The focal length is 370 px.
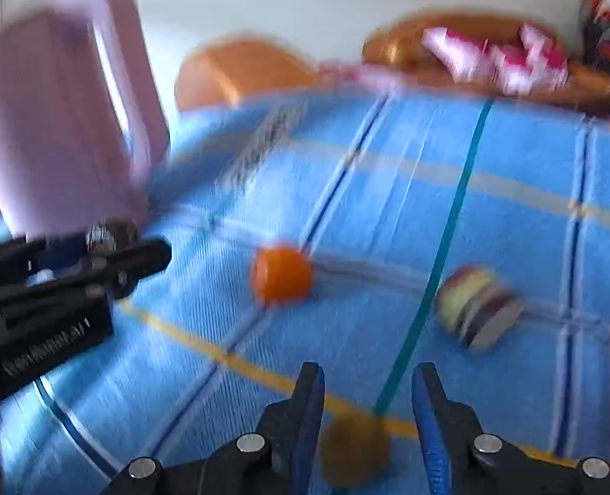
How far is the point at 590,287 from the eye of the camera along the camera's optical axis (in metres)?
0.16

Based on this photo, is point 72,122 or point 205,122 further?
point 205,122

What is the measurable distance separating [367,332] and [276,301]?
5.3 cm

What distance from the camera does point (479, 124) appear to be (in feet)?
0.77

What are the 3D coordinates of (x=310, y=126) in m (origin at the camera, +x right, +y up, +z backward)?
(0.002, 0.098, -0.285)

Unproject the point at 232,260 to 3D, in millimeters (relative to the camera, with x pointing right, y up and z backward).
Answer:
(-46, -8, -230)

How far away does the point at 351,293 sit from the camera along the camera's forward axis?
194 mm

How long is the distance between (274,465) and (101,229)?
0.16 meters

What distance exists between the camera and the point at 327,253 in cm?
21.7

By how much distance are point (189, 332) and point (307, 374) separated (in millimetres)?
104

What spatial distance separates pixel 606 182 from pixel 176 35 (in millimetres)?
2164

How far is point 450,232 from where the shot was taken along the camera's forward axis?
0.20 m

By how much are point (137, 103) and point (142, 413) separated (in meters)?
0.19

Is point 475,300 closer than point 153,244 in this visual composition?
Yes

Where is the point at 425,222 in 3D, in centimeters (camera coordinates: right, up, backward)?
(7.1, 1.6, -21.1)

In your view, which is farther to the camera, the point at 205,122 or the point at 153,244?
the point at 205,122

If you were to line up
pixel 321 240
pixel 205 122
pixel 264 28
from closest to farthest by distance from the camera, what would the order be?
pixel 321 240 < pixel 205 122 < pixel 264 28

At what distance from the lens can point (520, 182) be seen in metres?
0.20

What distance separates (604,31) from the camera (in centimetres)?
213.1

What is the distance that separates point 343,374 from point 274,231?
0.368ft

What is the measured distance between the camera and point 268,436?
80 millimetres

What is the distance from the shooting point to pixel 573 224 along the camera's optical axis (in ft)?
0.59

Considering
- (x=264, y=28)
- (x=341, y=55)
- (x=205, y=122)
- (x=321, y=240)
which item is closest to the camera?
(x=321, y=240)
